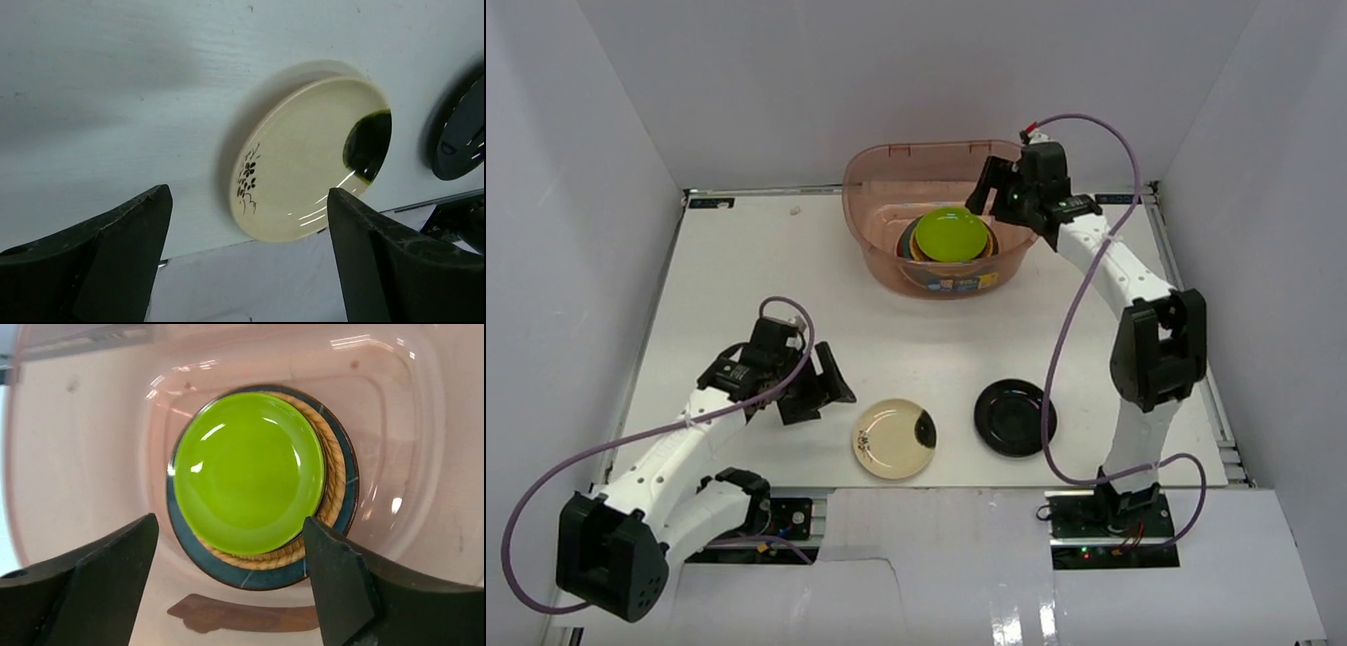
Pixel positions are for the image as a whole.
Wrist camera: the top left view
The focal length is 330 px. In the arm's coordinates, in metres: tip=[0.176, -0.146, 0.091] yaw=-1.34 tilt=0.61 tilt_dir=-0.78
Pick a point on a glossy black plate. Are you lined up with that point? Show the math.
Glossy black plate: at (480, 116)
Spot straight below the gripper: (190, 125)
Error right in the picture: about 0.333 m
Error up in the picture: about -0.068 m, after correcting for the viewing angle (in raw pixels, the point is above the landing spot)
Picture right, in the arm's axes = (cos(yaw), sin(yaw)) = (cos(-1.34), sin(-1.34)) = (0.229, -0.973)
Picture up, in the arm's axes = (-sin(yaw), cos(yaw)) = (0.973, 0.229)
Move = error right * picture right + error up * picture up = 0.333 * (0.229, -0.973) + (-0.068) * (0.973, 0.229) = (0.010, -0.340) m
Target = tip + move = (0.176, -0.146) + (0.010, -0.340) = (0.186, -0.486) m
Length of the move = sqrt(0.010^2 + (-0.340)^2) = 0.340 m
Lined up (within 0.02 m)? 0.340 >= 0.02, so no
